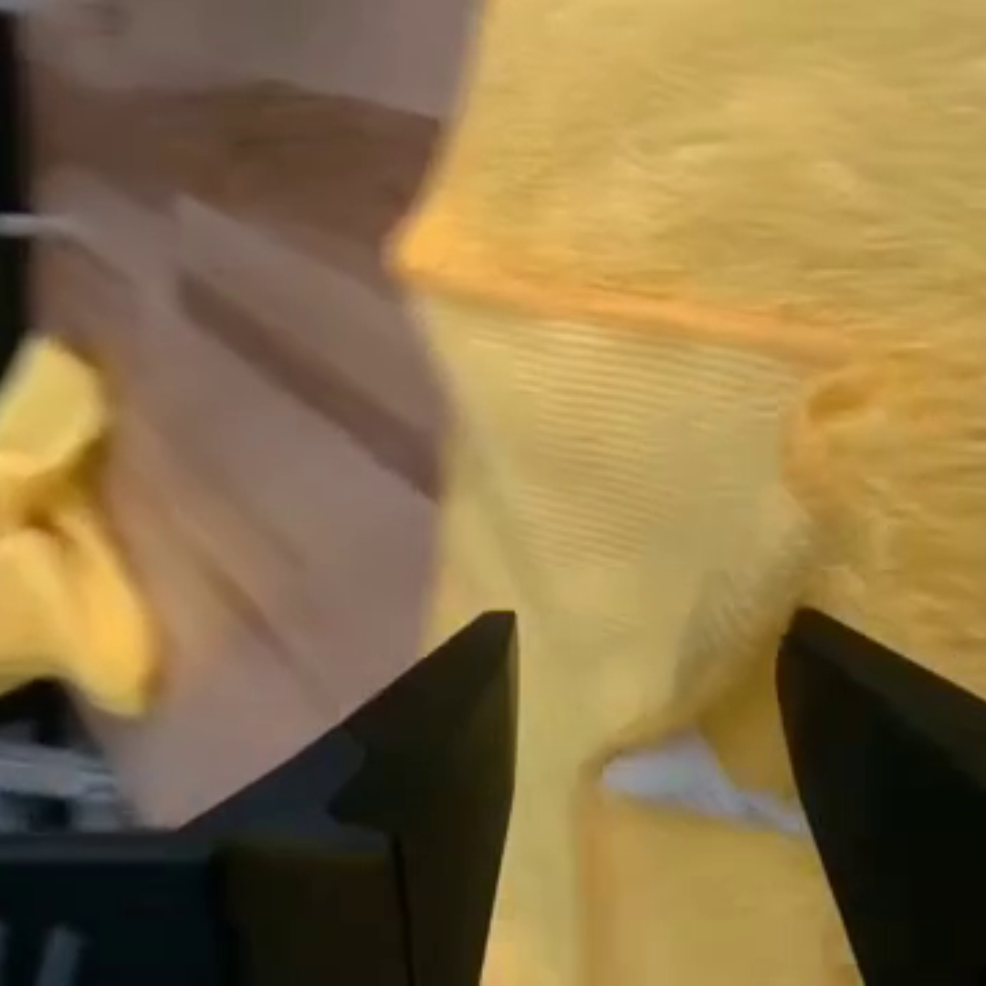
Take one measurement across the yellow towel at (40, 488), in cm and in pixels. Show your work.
Physical span ~ 16.6 cm
Opposite edges: (19, 683), (56, 343)
Span in pixels = sqrt((56 - 19)**2 + (683 - 343)**2) = 342 px
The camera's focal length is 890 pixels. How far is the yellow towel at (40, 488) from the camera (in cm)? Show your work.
Distance from the camera = focal length * physical span / span in pixels = 890 * 16.6 / 342 = 43.2 cm
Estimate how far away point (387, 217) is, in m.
0.216
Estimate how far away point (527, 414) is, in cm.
18.3
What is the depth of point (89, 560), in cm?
42.6
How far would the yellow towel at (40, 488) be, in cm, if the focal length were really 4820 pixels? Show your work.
Distance from the camera = focal length * physical span / span in pixels = 4820 * 16.6 / 342 = 234.0 cm
